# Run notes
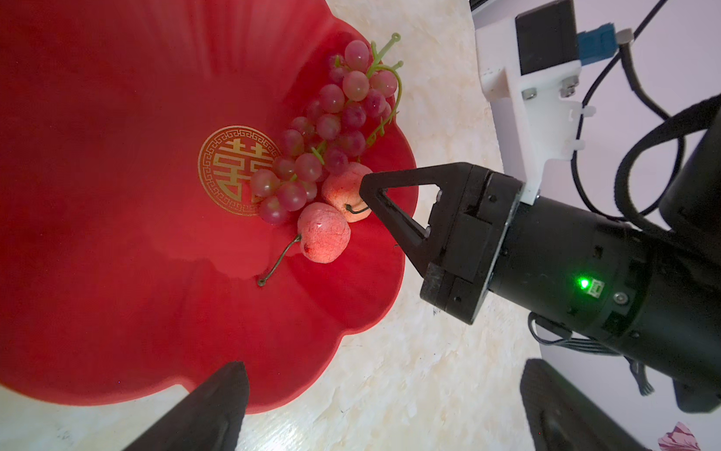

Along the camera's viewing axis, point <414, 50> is 357 millimetres out.
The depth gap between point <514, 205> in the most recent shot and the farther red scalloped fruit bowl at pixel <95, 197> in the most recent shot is 35 millimetres.
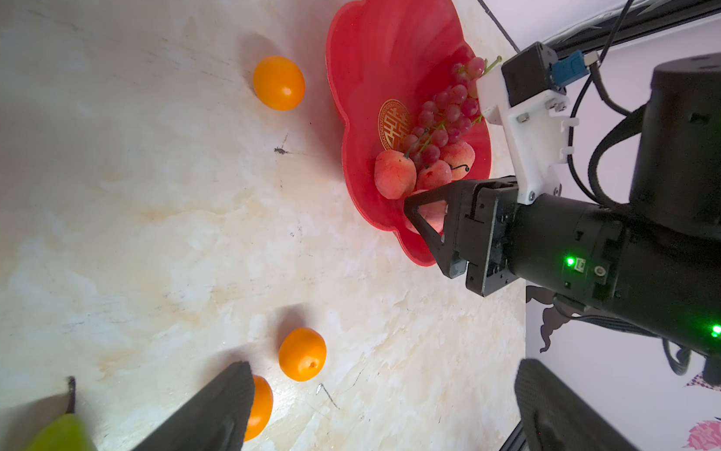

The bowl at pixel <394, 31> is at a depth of 278 millimetres.
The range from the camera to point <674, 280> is 124 millimetres.
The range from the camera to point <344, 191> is 261 millimetres.
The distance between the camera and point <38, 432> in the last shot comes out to 145 millimetres.
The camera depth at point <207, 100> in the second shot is 185 millimetres.
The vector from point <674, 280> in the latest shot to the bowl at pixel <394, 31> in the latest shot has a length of 277 millimetres.
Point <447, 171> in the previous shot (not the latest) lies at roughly 153 millimetres from the camera.
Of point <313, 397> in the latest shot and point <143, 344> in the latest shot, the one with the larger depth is point <313, 397> in the latest shot.
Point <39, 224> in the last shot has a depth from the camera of 142 millimetres.
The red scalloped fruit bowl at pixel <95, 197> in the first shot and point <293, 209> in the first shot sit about 98 millimetres from each other.
